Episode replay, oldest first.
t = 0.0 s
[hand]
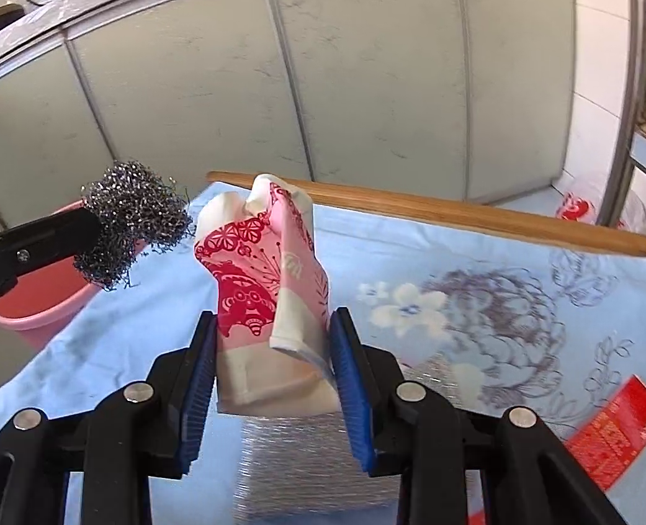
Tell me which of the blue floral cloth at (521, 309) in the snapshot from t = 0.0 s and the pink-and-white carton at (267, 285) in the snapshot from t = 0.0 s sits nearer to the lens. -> The pink-and-white carton is nearer.
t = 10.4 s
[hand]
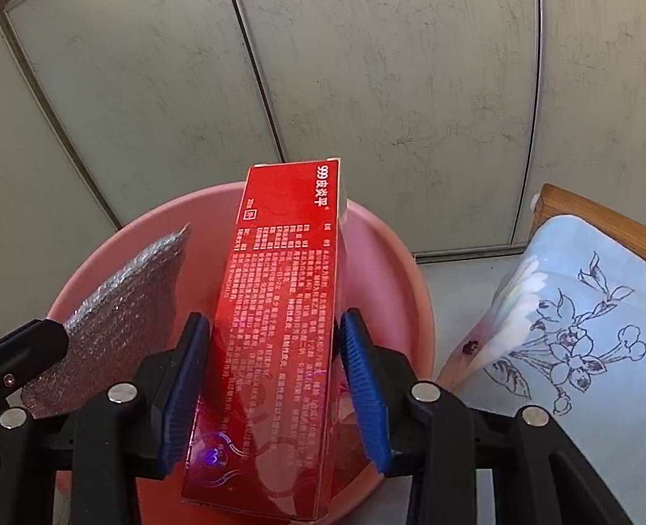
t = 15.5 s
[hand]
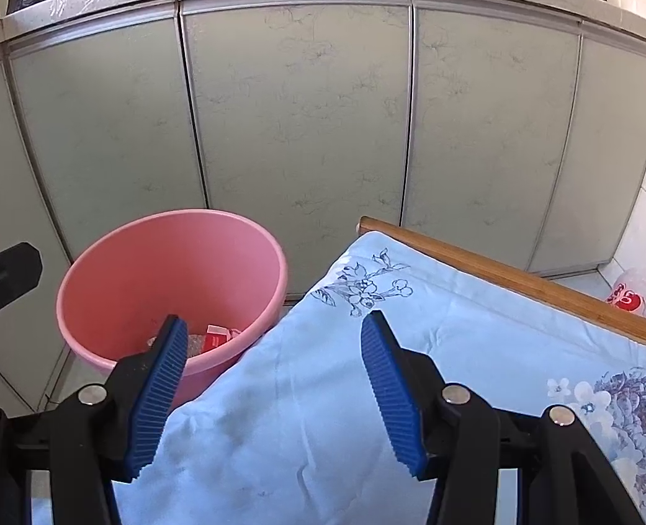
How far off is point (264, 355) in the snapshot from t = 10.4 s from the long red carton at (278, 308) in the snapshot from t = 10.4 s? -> Approximately 0.6 in.
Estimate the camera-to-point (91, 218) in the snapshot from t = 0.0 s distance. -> I'd estimate 5.5 in.
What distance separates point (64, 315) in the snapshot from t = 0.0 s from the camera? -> 11.7 in.
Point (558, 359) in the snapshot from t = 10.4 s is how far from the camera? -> Approximately 5.7 in.
